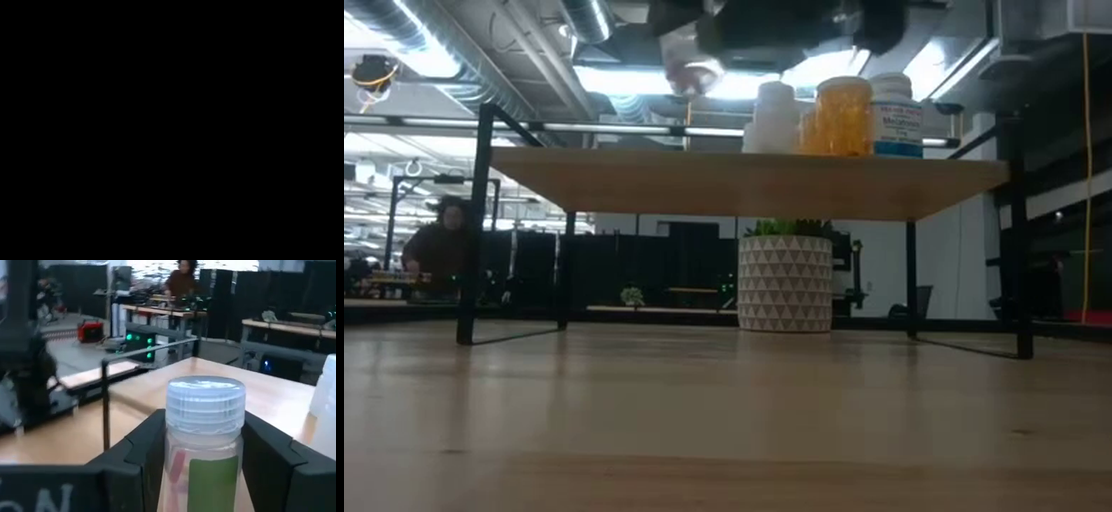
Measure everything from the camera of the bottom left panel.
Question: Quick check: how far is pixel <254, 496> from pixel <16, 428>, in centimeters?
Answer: ~44.5cm.

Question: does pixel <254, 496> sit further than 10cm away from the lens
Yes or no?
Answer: No.

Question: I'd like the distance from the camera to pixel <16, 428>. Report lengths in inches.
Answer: ~16.2in.

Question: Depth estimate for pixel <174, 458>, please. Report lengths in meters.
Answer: ~0.087m.

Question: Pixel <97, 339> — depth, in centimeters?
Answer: ~397.7cm.

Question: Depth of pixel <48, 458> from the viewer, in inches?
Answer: ~14.3in.

